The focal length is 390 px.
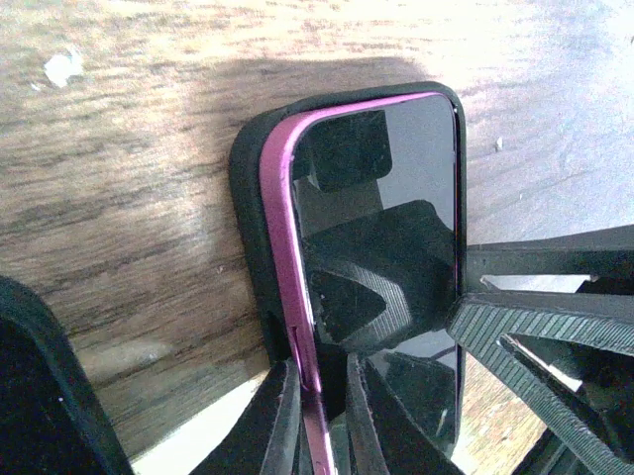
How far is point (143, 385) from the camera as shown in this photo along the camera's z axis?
3.24 inches

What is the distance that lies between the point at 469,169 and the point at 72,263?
0.13 meters

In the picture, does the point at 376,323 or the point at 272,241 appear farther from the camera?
the point at 376,323

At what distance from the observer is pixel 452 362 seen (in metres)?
0.14

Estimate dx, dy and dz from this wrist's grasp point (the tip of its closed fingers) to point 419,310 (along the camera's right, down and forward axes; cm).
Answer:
(3.0, -1.3, 2.5)

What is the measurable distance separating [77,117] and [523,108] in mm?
163

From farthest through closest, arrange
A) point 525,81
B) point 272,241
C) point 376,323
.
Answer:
point 525,81 → point 376,323 → point 272,241

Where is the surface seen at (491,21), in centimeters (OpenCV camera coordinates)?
(6.0, -7.7, 13.4)

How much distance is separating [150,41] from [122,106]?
0.01 meters

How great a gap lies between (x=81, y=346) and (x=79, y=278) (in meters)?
0.01

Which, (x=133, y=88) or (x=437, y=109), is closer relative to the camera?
(x=133, y=88)

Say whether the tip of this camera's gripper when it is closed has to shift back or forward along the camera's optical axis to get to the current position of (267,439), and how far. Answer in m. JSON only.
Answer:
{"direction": "back", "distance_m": 0.038}

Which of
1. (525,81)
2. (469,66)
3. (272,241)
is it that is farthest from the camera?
(525,81)

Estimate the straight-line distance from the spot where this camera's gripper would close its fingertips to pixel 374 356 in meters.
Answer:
0.02

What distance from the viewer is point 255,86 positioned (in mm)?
84

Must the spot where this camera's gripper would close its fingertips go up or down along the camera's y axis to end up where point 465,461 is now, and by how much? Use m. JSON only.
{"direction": "down", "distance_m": 0.082}

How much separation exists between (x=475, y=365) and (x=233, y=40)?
174 mm

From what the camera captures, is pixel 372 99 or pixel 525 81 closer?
pixel 372 99

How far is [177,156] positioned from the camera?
0.252 ft

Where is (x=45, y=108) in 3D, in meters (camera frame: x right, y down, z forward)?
(-0.044, -0.021, 0.062)

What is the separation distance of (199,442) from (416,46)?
123mm

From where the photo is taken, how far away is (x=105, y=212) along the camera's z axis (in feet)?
0.23

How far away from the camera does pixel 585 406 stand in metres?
0.12

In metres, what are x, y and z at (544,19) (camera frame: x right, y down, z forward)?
(0.091, -0.091, 0.157)

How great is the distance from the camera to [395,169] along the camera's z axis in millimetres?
100

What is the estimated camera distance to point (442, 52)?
121mm

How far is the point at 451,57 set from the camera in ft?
0.41
